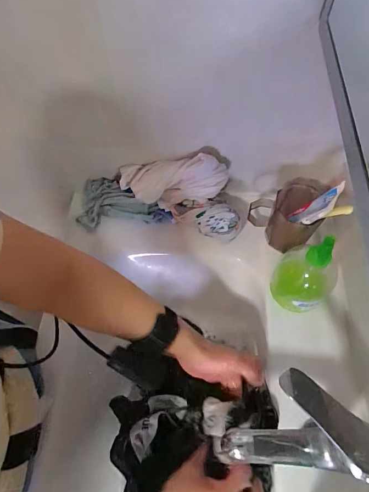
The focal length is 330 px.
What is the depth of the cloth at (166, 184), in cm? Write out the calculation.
Edges: (120, 188), (228, 166)
Real size ≈ 18.2 cm
Size in pixels = √((228 - 120)² + (188 - 166)²) = 110 px
Distance from the camera = focal length · real size / size in pixels = 330 · 18.2 / 110 = 54.6 cm
